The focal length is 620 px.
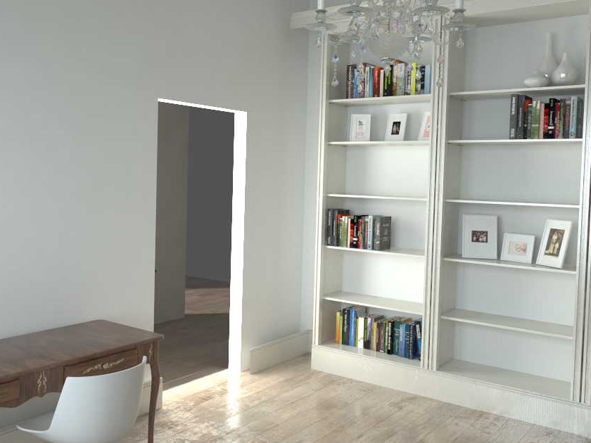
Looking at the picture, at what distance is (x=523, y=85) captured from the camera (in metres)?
4.35

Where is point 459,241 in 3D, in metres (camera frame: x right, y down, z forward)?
(1.21, 0.15, 4.66)

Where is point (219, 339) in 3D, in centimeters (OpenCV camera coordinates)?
(-71, 109, 578)

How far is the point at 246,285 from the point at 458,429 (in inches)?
72.4

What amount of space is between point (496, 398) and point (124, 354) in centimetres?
247

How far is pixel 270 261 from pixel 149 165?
4.95 ft

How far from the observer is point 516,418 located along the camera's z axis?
13.4 feet

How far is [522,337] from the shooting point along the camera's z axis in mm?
4435

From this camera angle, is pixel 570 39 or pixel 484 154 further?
pixel 484 154

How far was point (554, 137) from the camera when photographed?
13.0 feet

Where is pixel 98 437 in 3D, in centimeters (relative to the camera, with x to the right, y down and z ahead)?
(-79, 87, 252)

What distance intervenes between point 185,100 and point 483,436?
9.28 ft

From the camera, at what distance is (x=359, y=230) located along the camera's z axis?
481 cm

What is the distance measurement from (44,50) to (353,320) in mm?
2982

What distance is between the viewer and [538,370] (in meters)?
4.38

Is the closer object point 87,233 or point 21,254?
point 21,254

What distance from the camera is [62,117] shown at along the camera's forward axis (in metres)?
3.40

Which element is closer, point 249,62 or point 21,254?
point 21,254

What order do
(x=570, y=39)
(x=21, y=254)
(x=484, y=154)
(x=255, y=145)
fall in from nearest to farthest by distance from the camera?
(x=21, y=254) → (x=570, y=39) → (x=484, y=154) → (x=255, y=145)

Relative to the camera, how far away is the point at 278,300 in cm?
521

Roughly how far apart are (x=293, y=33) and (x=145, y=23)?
1613 mm

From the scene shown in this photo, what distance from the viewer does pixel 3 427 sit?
325 cm

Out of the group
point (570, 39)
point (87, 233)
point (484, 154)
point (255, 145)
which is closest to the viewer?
point (87, 233)
